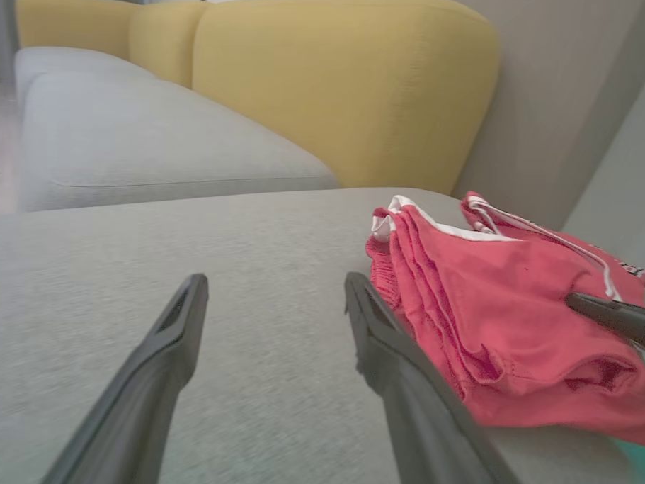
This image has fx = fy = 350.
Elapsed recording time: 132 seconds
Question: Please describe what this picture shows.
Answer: The picture shows a grey seat with a yellow back, on which a folded red garment with white trim lies at the right, with dark gripper fingers in the foreground.

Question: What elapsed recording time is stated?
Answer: The stated elapsed recording time is 132 seconds.

Question: Camera-to-point near <345, 77> range? No need to be exact. Write numbers in words.
Answer: seventy-six centimetres

Question: How far from the camera would you say the surface at <79, 372> is? No need to be exact. Write numbers in words.
Answer: fifteen centimetres

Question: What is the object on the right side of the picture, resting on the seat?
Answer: It is a folded piece of red fabric with white trim, apparently a garment.

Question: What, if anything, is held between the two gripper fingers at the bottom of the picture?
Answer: Nothing

Question: Find the real distance, not the image one, between the surface at <597, 448> and the point near <345, 77>. No need to be exact. Write numbers in words.
Answer: seventy-four centimetres

Question: Which is further off, the surface at <334, 193> or the surface at <481, 317>?
Answer: the surface at <334, 193>

